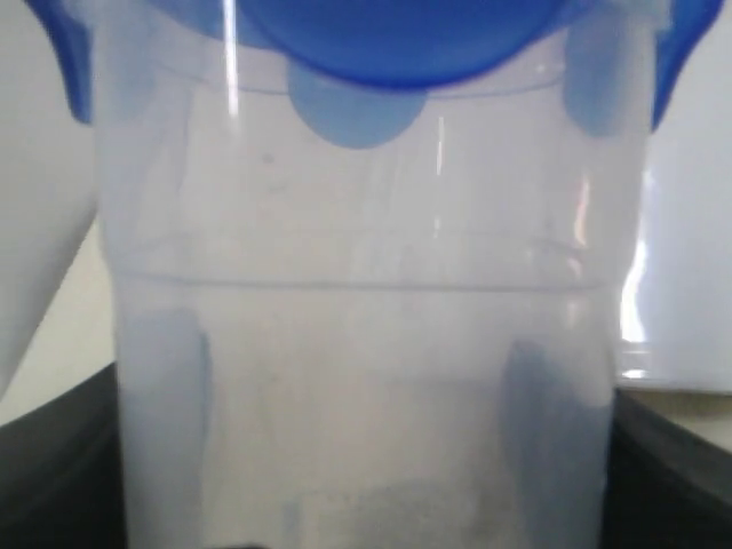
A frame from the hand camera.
Please tell me the depth of the point at column 24, row 40 as seen from the camera. Report lengths in cm. Number only. 40.4
Camera distance of the point at column 70, row 343 (cm)? Number only. 33.9
What's the straight distance from the point at column 70, row 343 over to the point at column 719, row 406 (cm)? Number only. 32.9
Roughly how far is the point at column 33, row 130 from the point at column 723, row 325 in the actual scene (cm)? Number only. 42.8
From where the camera stands, is the point at column 30, row 137 or the point at column 719, row 406 closer? point at column 719, row 406
How far does the point at column 670, row 173 lie from the point of view of this shot (cm)? Number only. 21.7
